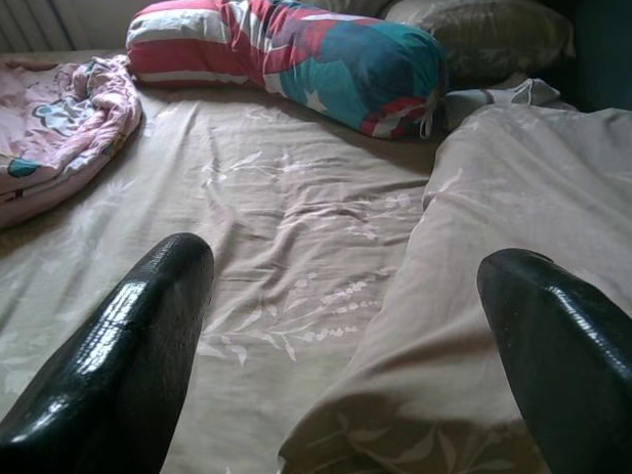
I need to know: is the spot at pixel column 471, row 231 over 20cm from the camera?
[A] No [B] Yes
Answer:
B
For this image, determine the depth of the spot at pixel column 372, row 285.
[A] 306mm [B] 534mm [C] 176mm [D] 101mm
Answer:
B
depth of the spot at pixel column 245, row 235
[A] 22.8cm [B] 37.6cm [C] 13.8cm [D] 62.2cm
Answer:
D
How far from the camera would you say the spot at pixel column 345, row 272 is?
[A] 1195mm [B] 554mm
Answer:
B
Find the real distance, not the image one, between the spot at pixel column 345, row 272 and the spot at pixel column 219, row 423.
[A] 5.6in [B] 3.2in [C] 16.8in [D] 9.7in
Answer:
D
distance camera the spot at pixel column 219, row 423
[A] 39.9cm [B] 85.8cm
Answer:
A
